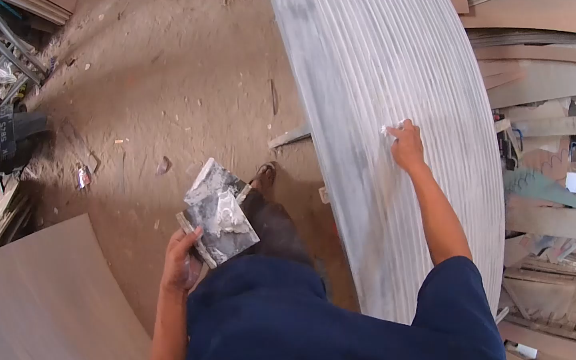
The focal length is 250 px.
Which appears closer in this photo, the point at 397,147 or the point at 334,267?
the point at 397,147

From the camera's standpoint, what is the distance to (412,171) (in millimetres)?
479

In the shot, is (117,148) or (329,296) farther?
(117,148)

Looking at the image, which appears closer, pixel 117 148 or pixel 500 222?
pixel 500 222

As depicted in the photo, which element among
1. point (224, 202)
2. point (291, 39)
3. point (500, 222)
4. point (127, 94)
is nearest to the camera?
point (224, 202)

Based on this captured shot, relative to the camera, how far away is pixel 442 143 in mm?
641

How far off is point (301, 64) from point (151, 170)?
1.058 meters

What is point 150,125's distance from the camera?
3.990 feet

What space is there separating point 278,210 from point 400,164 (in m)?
0.455

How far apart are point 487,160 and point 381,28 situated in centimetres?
59.8

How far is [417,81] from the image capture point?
2.028 ft

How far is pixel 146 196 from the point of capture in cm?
121.8

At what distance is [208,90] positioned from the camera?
124.3 centimetres

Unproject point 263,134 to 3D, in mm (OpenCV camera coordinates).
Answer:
(-132, -244, 1307)

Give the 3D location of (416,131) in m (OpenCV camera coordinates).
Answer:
(0.312, -0.119, 0.536)

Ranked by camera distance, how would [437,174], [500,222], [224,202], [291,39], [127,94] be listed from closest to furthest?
[224,202] → [291,39] → [437,174] → [500,222] → [127,94]

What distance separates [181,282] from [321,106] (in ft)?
1.605

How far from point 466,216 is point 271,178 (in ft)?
3.084

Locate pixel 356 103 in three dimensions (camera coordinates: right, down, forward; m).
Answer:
(0.174, -0.195, 0.590)

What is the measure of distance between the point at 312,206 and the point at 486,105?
1021mm

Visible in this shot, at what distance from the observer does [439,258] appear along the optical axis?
34.8cm

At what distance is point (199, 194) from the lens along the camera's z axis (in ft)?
1.309

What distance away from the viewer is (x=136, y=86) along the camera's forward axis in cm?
117.9
